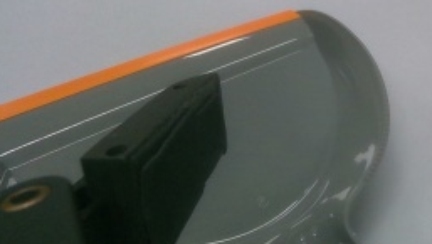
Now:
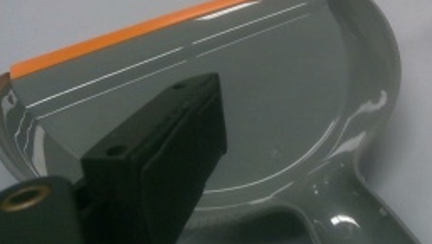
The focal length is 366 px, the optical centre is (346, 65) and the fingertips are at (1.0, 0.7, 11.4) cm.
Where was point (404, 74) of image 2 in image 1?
[392, 116]
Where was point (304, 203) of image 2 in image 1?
out of view
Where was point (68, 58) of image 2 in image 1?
[47, 101]
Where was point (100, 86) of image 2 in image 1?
[79, 132]
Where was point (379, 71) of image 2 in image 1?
[367, 114]
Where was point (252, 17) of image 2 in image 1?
[242, 54]
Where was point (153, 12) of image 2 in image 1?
[140, 49]
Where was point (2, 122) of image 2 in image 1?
out of view
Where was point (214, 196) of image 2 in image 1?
out of view
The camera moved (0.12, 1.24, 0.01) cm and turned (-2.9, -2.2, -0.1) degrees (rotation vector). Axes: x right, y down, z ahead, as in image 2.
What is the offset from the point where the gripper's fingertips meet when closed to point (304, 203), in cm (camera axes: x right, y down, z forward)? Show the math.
Match in image 1: out of view, so can't triangulate
Depth by eye ≈ 15.4 cm
Right of the camera = (x − centre x) × depth / focal length = (304 − 346) × 15.4 / 366 = -1.8 cm
Down from the camera = (y − centre y) × depth / focal length = (203 − 65) × 15.4 / 366 = 5.8 cm
Offset = (right, down, depth) − fingertips = (-1.8, 5.8, 15.4) − (1.0, 0.7, 11.4) = (-2.8, 5.1, 4.0) cm
Between the fingers? no
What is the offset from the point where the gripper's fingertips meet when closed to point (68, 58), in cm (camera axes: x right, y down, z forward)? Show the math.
Match in image 1: (47, 101)
Lens distortion: small
Corrected for the turn = (47, 101) rotated by (2.9, 2.2, 0.1) degrees = (71, 81)
Disparity in y = 81 − 58 = 23 px
Pixels from centre = 81 − 65 = 16 px
Depth = (focal length × move down − pixels from centre × move ahead) / disparity = (366 × 1.24 − 16 × 0.01) / 23 = (453.84 − 0.16) / 23 = 453.68 / 23 = 19.7 cm
Right of the camera ≈ -15.2 cm
Down from the camera ≈ -0.4 cm
Offset = (right, down, depth) − fingertips = (-15.2, -0.4, 19.7) − (1.0, 0.7, 11.4) = (-16.2, -1.1, 8.3) cm
Between the fingers? no
